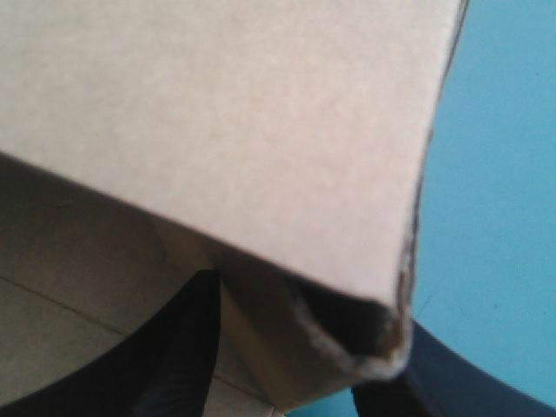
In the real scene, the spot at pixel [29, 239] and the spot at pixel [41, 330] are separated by 4.7 cm, point to point.
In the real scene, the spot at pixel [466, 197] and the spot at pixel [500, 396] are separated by 21.4 cm, point to point.
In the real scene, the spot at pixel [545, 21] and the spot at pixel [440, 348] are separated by 32.2 cm, point to point.
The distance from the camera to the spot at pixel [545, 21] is 31.4 cm.
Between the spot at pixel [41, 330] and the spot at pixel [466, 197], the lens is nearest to the spot at pixel [41, 330].
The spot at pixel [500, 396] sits 6.6 cm from the camera.
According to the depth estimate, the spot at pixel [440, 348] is 8.2 cm from the camera.
